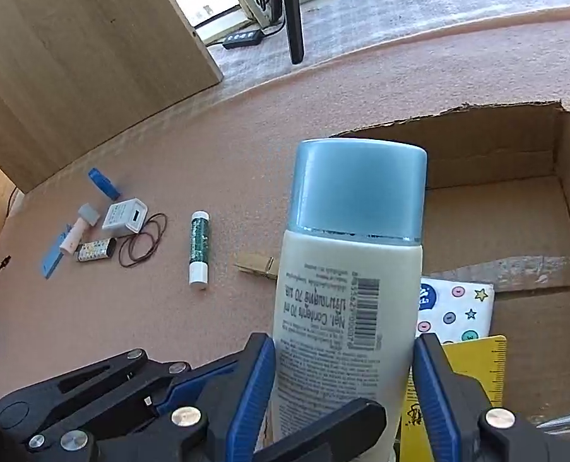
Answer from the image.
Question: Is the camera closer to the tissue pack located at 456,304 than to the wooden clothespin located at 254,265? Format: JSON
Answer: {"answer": true}

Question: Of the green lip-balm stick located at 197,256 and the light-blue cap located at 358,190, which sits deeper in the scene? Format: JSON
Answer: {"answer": "green lip-balm stick"}

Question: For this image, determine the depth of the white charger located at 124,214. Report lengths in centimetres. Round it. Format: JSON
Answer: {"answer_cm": 39}

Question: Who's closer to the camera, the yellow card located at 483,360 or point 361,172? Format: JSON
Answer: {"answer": "point 361,172"}

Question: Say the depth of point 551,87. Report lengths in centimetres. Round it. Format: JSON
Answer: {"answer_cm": 24}

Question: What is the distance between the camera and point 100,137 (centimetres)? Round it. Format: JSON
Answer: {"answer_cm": 57}

